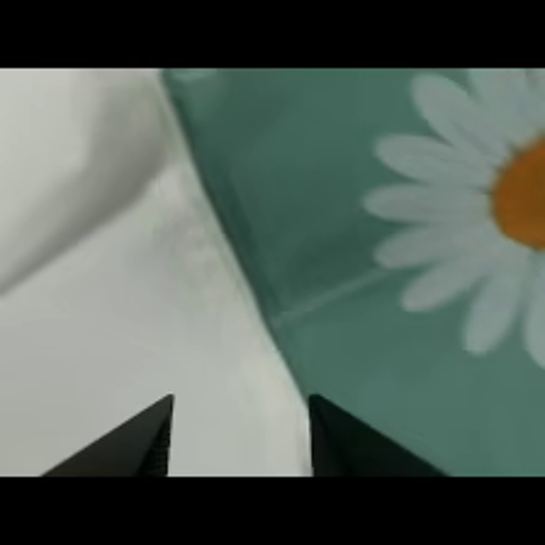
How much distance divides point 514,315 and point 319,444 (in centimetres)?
8.3

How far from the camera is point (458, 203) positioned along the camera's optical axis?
19.3 centimetres

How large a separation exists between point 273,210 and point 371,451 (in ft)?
0.388

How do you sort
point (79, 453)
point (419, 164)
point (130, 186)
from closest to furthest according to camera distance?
point (79, 453)
point (419, 164)
point (130, 186)

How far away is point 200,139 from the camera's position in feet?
0.789

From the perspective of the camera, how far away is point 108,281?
298 millimetres

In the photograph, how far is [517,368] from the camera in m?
0.201

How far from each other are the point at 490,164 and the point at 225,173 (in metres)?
0.105

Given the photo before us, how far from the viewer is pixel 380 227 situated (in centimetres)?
21.0

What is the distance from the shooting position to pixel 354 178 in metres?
0.210

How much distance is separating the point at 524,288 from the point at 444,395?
53 mm

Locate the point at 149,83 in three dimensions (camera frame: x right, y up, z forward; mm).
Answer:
(-38, 97, 246)

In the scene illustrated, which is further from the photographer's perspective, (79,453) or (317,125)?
(317,125)

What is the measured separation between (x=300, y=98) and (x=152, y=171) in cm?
8.3

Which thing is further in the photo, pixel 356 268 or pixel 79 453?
pixel 356 268

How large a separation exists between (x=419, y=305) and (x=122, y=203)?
151mm

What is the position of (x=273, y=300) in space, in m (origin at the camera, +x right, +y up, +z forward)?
(0.016, 0.001, 0.248)

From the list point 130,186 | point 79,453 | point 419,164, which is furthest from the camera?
point 130,186

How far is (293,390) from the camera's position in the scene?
0.259 meters

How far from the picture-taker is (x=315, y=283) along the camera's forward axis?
234mm

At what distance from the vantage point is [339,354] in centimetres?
23.8

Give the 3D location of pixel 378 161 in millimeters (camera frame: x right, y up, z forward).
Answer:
(51, 51, 203)
